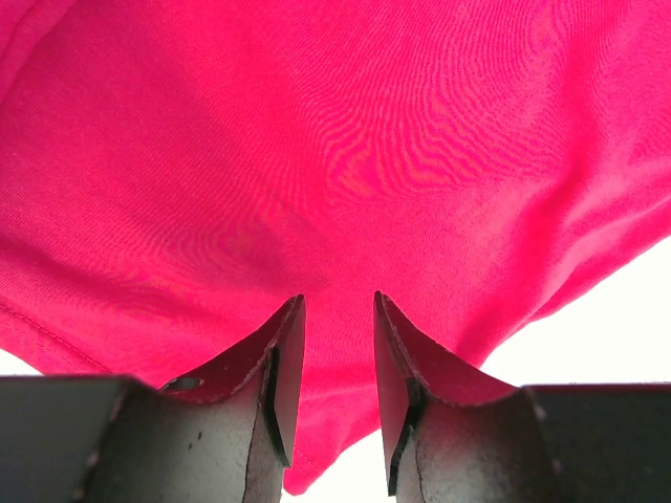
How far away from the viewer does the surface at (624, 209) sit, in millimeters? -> Looks like 158 millimeters.
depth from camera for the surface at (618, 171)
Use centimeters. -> Estimated at 14.9 centimeters.
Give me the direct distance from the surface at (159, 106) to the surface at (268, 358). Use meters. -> Around 0.080 meters.
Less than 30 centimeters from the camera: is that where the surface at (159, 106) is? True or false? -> true
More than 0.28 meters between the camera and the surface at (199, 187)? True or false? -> false
